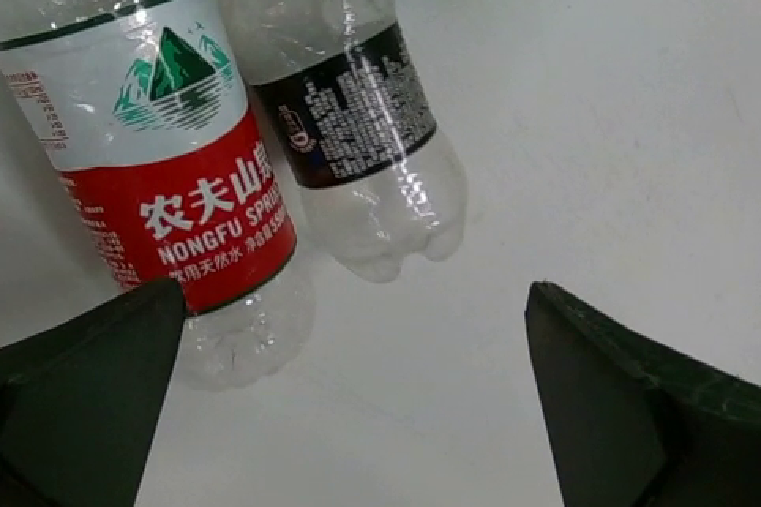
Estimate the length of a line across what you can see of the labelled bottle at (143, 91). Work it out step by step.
True size: about 5.7 cm
Edge pixels: (39, 138), (230, 53)
Apparent size = sqrt((230 - 39)^2 + (138 - 53)^2) = 209 px
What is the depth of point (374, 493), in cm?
34.5
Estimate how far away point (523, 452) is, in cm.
40.3
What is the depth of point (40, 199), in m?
0.214
